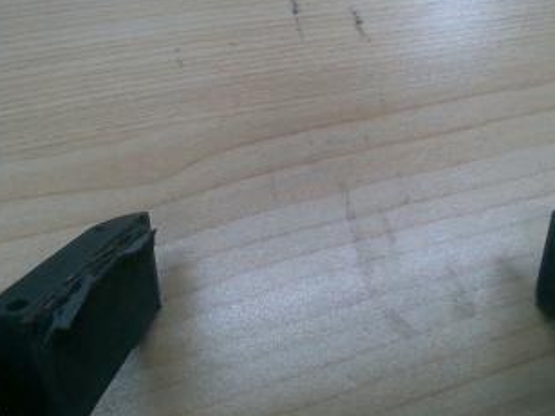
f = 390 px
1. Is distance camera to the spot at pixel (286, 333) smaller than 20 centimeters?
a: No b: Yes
b
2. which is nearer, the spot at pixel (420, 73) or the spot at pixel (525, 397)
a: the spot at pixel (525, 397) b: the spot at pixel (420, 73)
a
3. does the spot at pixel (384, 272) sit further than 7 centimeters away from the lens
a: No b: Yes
b
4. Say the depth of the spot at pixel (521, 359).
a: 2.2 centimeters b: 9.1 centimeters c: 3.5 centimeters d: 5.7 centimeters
b
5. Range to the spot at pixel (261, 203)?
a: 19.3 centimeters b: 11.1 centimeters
b
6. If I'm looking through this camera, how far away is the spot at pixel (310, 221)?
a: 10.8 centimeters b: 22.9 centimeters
a
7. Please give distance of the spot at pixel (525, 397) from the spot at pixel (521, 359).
0.8 centimeters
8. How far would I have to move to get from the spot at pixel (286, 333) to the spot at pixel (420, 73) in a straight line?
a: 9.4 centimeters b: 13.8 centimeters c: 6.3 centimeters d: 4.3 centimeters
a
